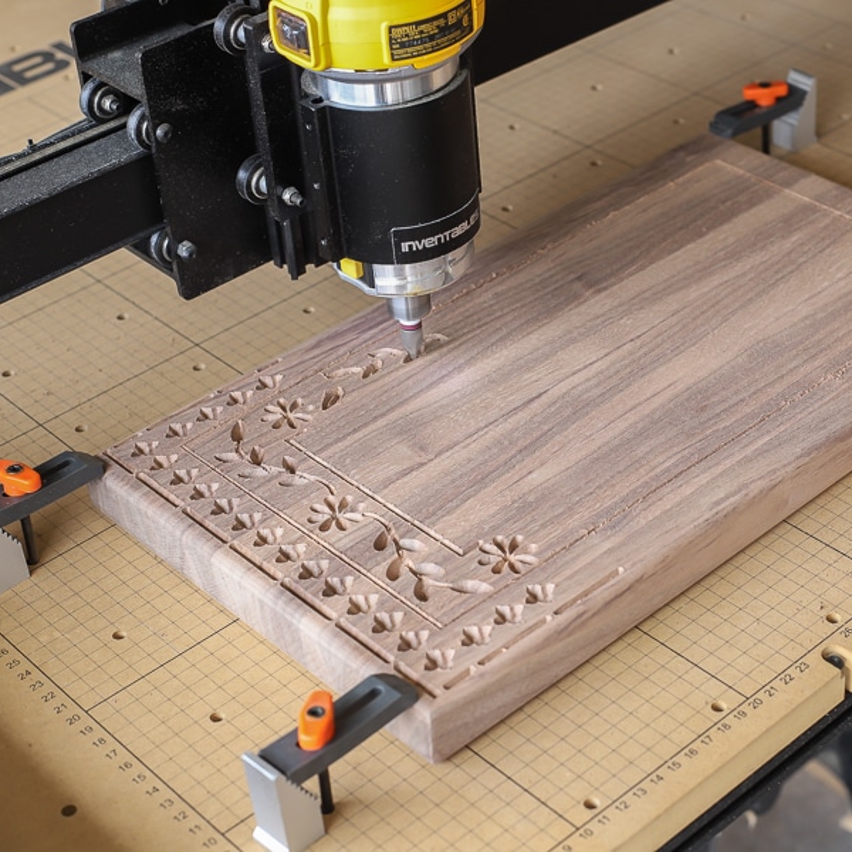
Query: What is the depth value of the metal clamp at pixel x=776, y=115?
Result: approximately 5.2 feet
